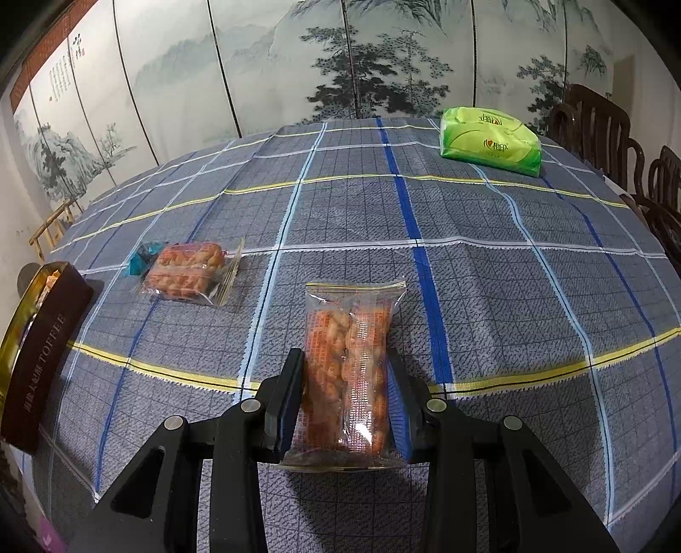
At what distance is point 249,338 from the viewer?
150 mm

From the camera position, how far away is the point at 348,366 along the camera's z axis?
115 millimetres

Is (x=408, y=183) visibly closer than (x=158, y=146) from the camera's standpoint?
Yes

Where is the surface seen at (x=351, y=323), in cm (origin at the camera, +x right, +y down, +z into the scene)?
(0.5, 1.7, 12.9)

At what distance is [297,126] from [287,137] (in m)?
0.069

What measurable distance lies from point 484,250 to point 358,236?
0.098 metres

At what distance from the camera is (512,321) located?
0.134m

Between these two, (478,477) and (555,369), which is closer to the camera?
(478,477)

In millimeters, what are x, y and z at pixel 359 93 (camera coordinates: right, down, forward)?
(69, -731, 781)

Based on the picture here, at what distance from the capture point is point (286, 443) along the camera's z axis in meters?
0.074

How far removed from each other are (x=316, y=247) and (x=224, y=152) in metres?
0.397

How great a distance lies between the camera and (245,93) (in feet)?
2.550

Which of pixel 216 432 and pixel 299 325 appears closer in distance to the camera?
pixel 216 432

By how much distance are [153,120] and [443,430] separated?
144.1 centimetres

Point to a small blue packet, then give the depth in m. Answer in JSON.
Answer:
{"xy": [138, 260], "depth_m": 0.189}

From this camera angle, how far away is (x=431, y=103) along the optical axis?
0.801 meters

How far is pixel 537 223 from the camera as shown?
190mm

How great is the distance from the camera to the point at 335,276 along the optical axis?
0.570 ft
